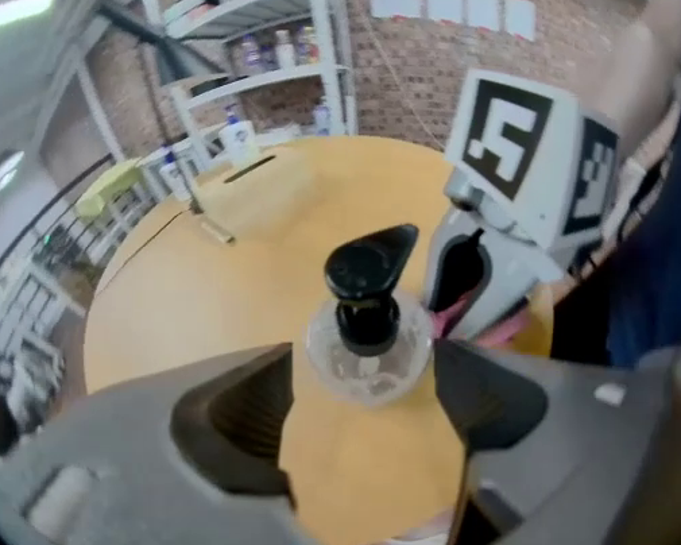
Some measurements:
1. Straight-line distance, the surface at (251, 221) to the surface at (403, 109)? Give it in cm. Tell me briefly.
Going straight from the surface at (251, 221) to the surface at (403, 109) covers 142.1 cm.
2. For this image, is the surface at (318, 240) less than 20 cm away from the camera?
no
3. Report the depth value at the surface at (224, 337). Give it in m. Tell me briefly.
The surface at (224, 337) lies at roughly 0.235 m from the camera.
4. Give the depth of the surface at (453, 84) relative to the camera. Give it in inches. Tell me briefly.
The surface at (453, 84) appears at a camera distance of 34.3 in.
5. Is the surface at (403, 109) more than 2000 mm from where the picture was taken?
no
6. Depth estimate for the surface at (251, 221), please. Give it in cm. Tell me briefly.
From the lens, the surface at (251, 221) is about 34.9 cm away.
